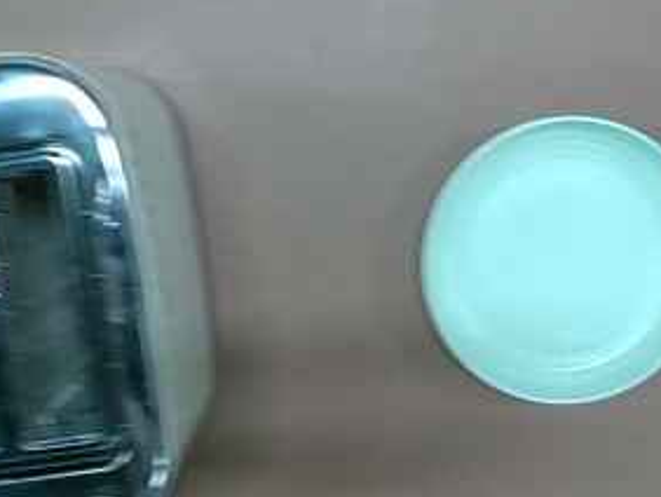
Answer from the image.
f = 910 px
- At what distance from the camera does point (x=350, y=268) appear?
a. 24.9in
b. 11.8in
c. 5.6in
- a
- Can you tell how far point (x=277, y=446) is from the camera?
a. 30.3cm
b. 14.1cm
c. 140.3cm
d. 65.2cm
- d
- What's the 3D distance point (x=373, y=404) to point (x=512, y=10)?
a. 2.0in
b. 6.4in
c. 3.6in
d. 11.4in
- d
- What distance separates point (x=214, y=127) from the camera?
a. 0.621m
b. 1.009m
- a
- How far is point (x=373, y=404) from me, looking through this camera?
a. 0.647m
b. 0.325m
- a
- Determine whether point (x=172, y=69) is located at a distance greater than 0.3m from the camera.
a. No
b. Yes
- b
